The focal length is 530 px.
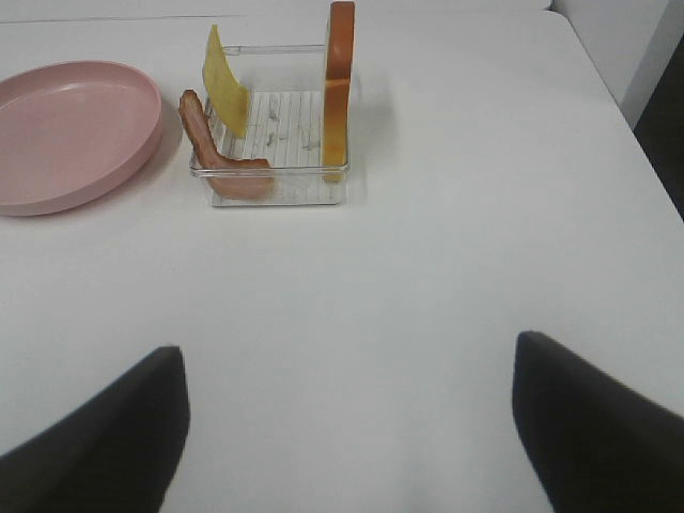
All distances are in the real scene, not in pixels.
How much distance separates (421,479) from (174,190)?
1.057 ft

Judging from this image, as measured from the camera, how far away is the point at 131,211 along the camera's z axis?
47.6 cm

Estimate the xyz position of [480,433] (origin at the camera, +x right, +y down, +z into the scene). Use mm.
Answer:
(88, 125, 340)

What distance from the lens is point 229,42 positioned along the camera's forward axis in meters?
0.650

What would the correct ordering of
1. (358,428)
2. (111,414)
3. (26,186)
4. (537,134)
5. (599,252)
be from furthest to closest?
(537,134) > (26,186) > (599,252) > (358,428) > (111,414)

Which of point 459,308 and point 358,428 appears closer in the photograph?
point 358,428

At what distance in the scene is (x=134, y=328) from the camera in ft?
1.306

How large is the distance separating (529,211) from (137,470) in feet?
1.394

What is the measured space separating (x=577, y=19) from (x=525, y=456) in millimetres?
541

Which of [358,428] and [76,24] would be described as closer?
[358,428]

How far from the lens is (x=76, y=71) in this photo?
57.6 centimetres

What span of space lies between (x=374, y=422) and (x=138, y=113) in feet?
1.277

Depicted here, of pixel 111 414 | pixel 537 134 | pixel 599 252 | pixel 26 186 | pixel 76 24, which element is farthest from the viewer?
pixel 76 24

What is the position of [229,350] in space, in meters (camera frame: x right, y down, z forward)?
(-0.081, 0.082, 0.384)

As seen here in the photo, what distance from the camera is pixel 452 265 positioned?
0.428 metres

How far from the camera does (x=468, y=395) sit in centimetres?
35.7

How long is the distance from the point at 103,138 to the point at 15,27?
0.287m

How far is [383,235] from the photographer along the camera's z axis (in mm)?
450

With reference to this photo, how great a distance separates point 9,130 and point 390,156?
38.2 cm

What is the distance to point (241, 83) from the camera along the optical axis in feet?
1.903

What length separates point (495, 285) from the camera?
414 millimetres

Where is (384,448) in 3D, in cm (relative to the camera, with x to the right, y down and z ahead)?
(2.7, 13.3, 33.6)

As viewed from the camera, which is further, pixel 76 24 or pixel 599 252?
pixel 76 24
